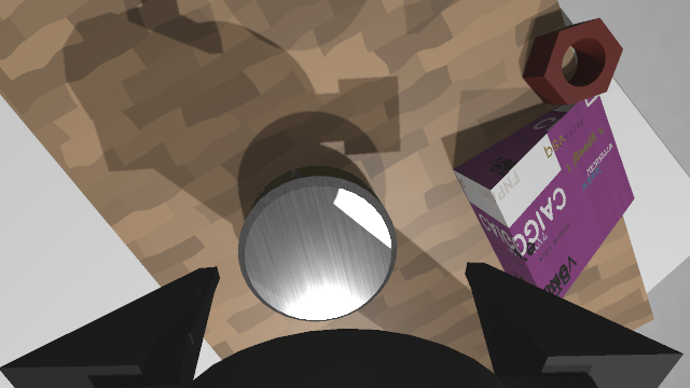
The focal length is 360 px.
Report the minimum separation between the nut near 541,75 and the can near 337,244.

4.3 inches

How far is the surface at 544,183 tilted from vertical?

64°

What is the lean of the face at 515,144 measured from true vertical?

0°

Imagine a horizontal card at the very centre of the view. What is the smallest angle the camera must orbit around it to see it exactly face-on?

17°

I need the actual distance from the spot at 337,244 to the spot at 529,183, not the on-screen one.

4.2 inches

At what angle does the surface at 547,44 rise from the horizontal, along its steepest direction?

90°

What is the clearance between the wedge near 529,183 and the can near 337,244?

1.9 inches

